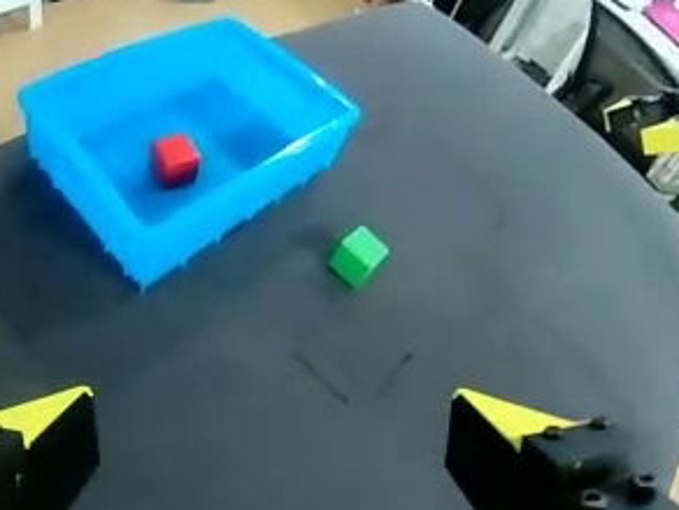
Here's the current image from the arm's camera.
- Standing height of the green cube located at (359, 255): 29 mm
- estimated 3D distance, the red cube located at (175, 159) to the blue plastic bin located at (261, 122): 126 mm
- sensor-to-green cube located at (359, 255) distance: 358 mm
